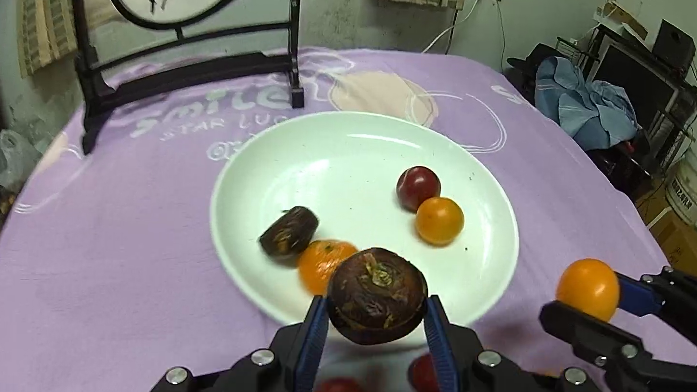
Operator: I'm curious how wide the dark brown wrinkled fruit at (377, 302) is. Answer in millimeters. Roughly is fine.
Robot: 41 mm
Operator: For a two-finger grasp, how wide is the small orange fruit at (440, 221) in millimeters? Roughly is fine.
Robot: 41 mm
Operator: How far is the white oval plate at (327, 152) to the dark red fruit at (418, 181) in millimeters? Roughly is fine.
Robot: 108 mm
